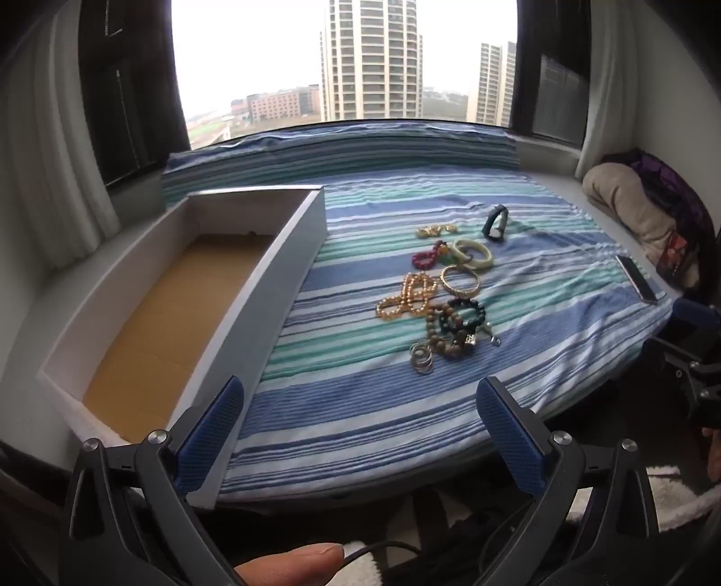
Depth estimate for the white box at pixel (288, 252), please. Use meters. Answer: 0.349 m
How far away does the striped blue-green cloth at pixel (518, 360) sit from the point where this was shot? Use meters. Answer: 0.310 m
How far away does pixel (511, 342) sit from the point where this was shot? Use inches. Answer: 13.0 in
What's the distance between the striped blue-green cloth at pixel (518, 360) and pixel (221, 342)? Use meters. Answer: 0.343 m
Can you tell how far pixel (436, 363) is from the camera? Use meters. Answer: 0.319 m
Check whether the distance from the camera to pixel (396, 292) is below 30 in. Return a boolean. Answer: true
